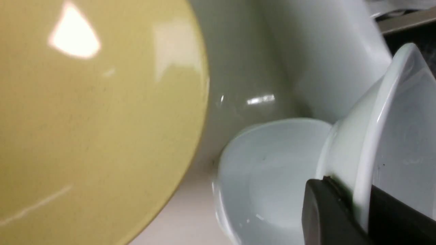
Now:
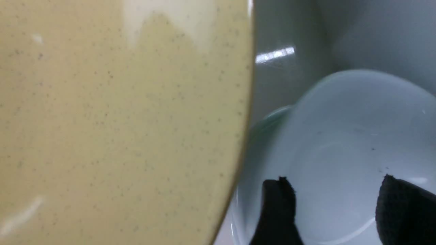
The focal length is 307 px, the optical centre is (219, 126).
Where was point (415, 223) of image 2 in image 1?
on the gripper
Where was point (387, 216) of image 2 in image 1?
on the gripper
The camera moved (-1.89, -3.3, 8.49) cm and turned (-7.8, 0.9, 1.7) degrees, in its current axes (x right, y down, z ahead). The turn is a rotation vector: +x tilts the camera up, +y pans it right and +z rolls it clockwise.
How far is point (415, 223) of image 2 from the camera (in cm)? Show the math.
Match in image 1: it moves with the camera, so can't triangulate
Depth by eye ≈ 9.7 cm
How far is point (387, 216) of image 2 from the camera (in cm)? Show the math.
Match in image 1: it moves with the camera, so can't triangulate
Depth by eye ≈ 11.4 cm
